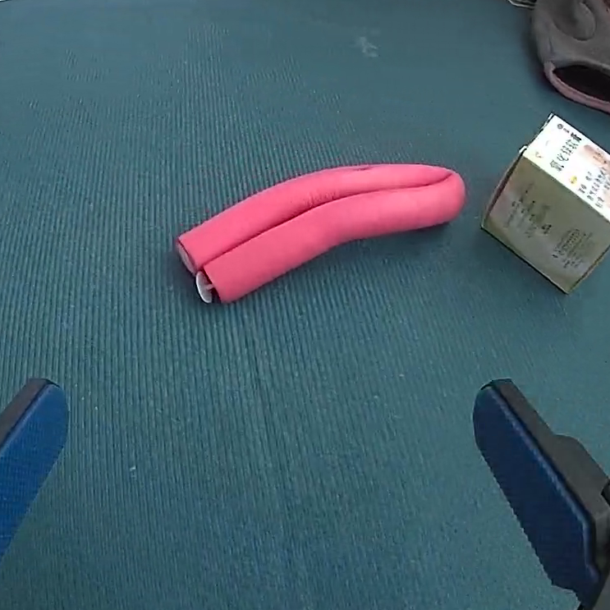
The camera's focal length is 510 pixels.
Operator: If a depth image from this camera shows near things brighter, would the bent pink foam tube at (291, 222) appear brighter than the grey glove at (592, 62)?
Robot: Yes
Operator: With x increasing toward the image's left edge, which of the bent pink foam tube at (291, 222) or the grey glove at (592, 62) has the larger x?
Robot: The bent pink foam tube
Operator: What sign is the grey glove at (592, 62)'s horizontal offset from centre if rightward counts as positive, negative or positive?
Robot: Positive
